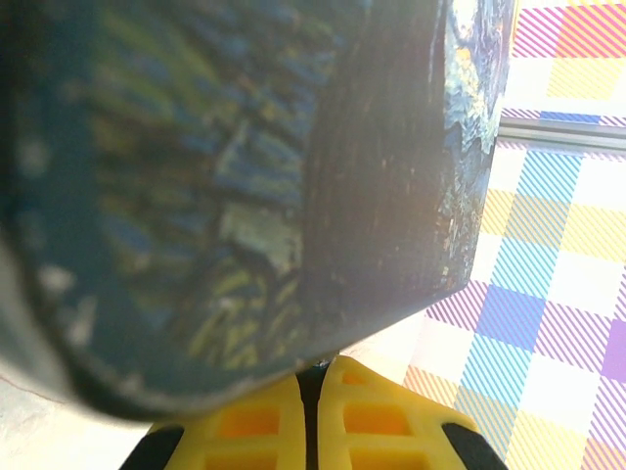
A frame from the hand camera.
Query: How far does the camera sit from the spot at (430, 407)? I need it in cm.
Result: 6.7 centimetres
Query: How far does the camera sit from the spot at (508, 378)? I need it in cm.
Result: 60.2 centimetres
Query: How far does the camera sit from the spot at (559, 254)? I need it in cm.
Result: 63.4 centimetres
